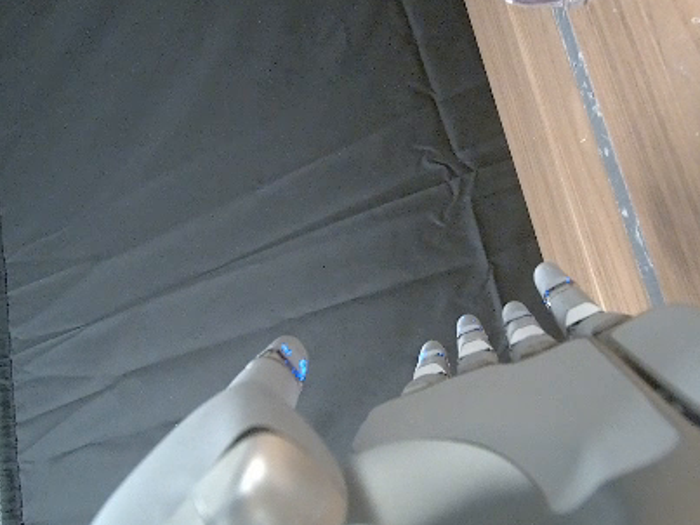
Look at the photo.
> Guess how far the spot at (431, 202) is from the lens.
0.519 meters
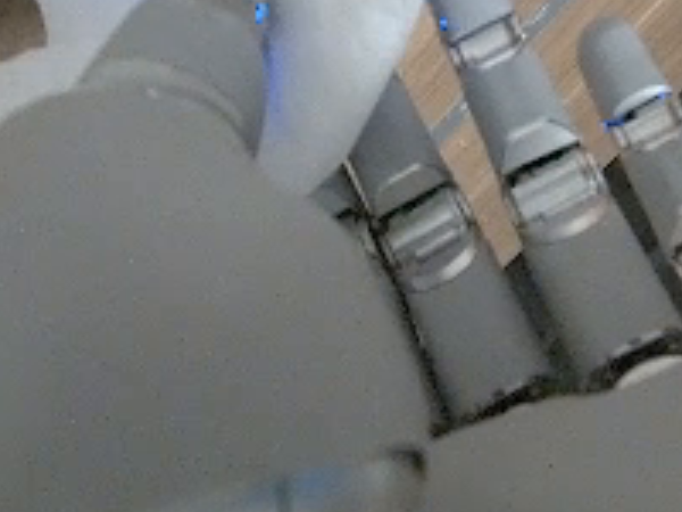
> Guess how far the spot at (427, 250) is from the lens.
0.115 meters
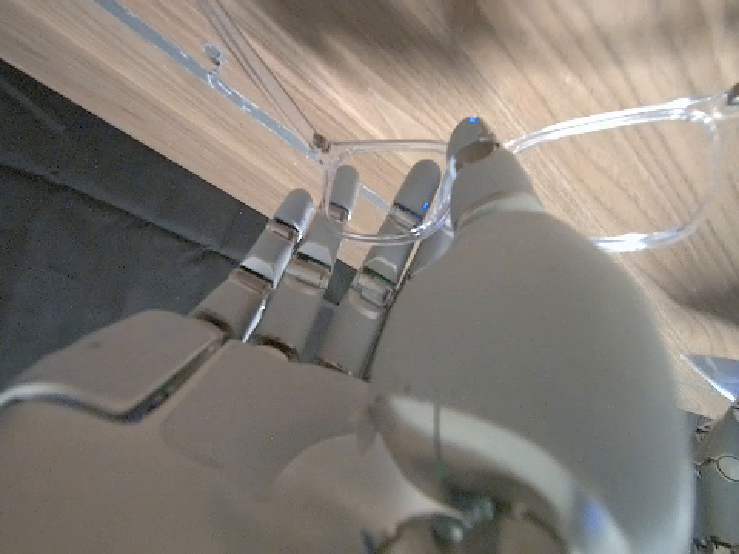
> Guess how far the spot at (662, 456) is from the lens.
0.047 meters
